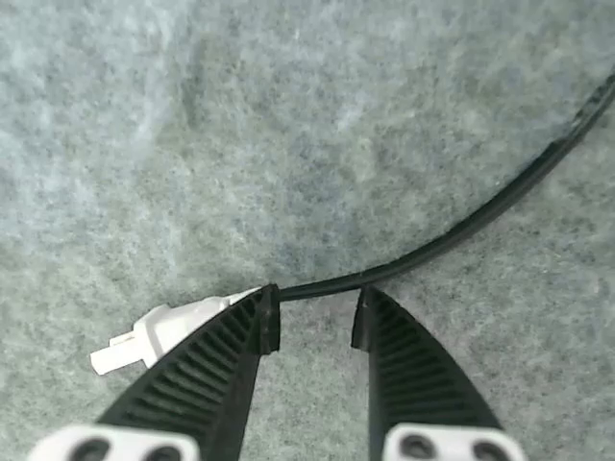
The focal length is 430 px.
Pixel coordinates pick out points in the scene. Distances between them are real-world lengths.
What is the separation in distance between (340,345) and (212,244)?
51mm

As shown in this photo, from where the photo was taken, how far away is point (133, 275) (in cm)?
13.1

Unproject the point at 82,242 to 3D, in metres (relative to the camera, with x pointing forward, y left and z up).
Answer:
(0.128, 0.069, -0.003)

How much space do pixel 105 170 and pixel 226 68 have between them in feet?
0.146

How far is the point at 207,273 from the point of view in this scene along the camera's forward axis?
0.427 ft

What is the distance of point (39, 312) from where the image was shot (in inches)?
5.32

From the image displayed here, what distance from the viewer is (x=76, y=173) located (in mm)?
122

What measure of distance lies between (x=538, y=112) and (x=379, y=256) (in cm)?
5.7

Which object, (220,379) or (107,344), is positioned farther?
(107,344)

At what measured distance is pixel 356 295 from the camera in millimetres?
131

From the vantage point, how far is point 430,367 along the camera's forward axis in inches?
3.72

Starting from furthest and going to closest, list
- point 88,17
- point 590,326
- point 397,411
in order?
point 590,326 → point 88,17 → point 397,411

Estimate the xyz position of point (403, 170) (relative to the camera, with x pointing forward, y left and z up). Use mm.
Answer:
(120, -24, 17)

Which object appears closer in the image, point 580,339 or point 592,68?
point 592,68

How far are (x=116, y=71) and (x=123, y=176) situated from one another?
28mm

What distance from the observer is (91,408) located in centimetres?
14.6

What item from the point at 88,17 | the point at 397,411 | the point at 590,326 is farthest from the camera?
the point at 590,326

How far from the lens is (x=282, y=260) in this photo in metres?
0.129

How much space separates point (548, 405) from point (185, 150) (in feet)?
0.455

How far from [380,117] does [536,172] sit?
45 millimetres

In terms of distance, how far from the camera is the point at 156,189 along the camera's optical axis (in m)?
0.123

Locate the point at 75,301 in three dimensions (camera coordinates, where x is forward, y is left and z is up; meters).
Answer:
(0.134, 0.074, -0.022)
